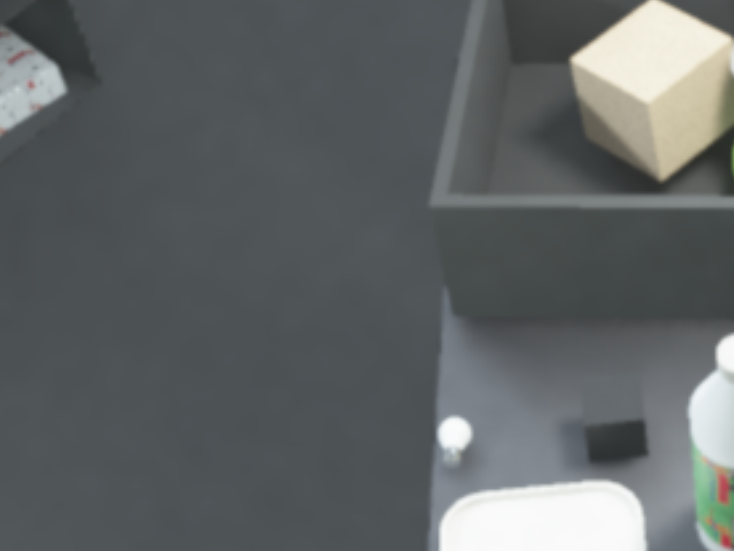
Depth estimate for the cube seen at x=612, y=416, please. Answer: The cube seen at x=612, y=416 has a depth from the camera of 4.2ft.
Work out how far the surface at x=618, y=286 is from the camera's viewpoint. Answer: The picture puts the surface at x=618, y=286 at a depth of 4.5ft.
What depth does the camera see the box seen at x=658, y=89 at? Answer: In this image, the depth of the box seen at x=658, y=89 is roughly 4.5ft.
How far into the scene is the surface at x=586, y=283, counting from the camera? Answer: The surface at x=586, y=283 has a depth from the camera of 4.5ft.
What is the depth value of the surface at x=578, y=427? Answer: The range from the camera to the surface at x=578, y=427 is 4.4ft.
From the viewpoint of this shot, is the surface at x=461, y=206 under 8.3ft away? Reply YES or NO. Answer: YES.
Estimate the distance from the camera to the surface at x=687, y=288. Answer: The surface at x=687, y=288 is at a depth of 4.4ft.
